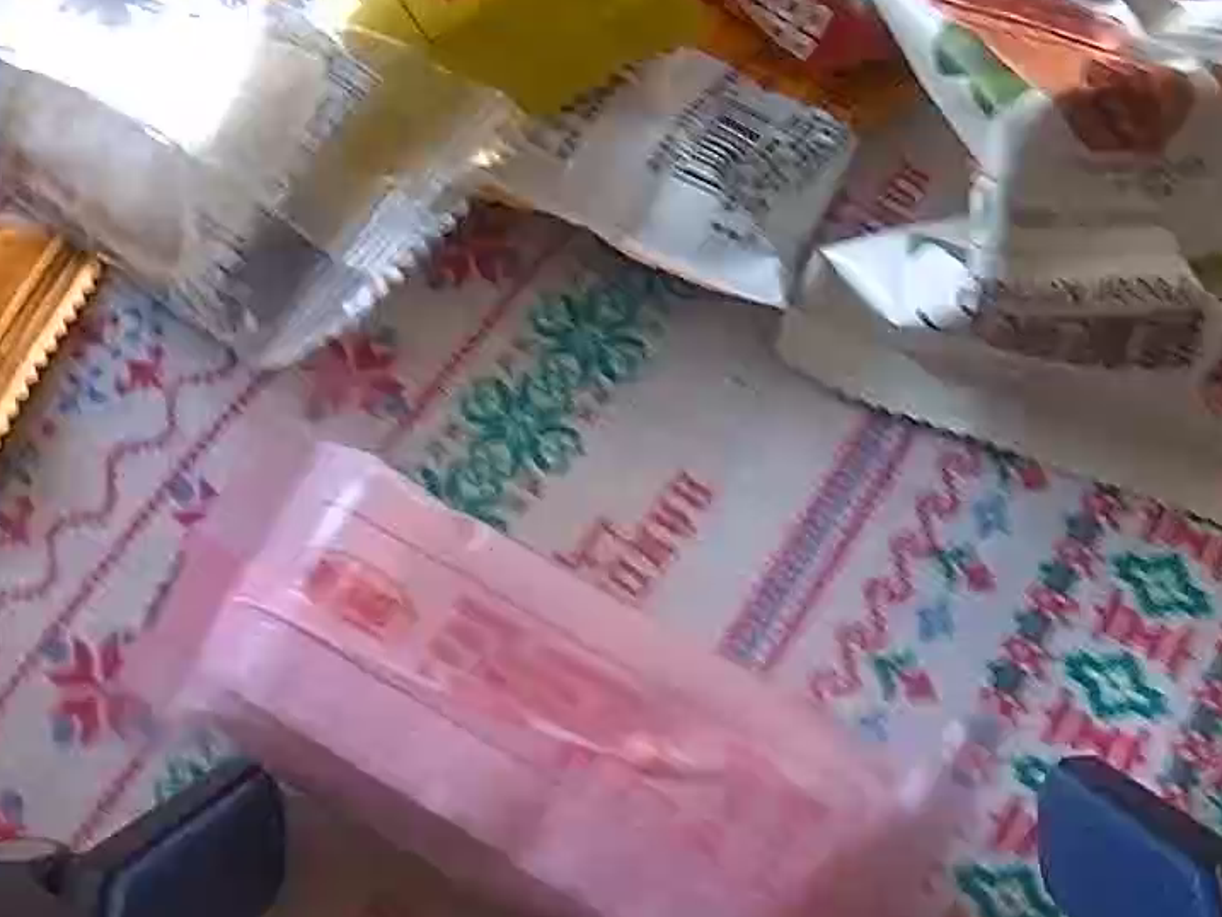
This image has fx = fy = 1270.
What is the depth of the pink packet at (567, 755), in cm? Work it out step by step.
Physical size ~ 3.7 cm
Opposite edges: (487, 898), (646, 616)
Size in pixels = sqrt((646 - 487)**2 + (898 - 616)**2) = 324 px
Distance = focal length * physical size / size in pixels = 1270 * 3.7 / 324 = 14.5 cm
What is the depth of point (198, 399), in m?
0.18
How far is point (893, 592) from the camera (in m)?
0.18
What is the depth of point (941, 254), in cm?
17.4
